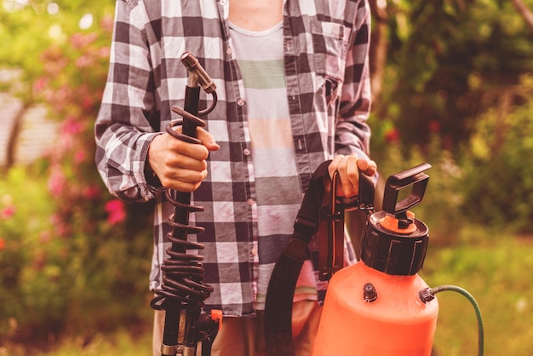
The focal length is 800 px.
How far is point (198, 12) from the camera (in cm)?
132.4
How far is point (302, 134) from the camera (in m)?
1.36
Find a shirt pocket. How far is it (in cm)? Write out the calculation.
Position in the image: (329, 56)
Edge pixels: (329, 22), (329, 102)
Span in the image = 102 − 22 = 80 px
Physical span ≈ 13.9 cm
Distance = focal length × physical span ÷ span in the image = 800 × 13.9 ÷ 80 = 139.0 cm
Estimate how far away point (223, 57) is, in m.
1.32
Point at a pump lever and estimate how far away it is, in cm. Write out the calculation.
Position in the image: (403, 183)
Edge pixels: (386, 211), (428, 163)
Span in the image = √((428 − 386)² + (211 − 163)²) = 64 px
Physical span ≈ 9.0 cm
Distance = focal length × physical span ÷ span in the image = 800 × 9.0 ÷ 64 = 112.5 cm
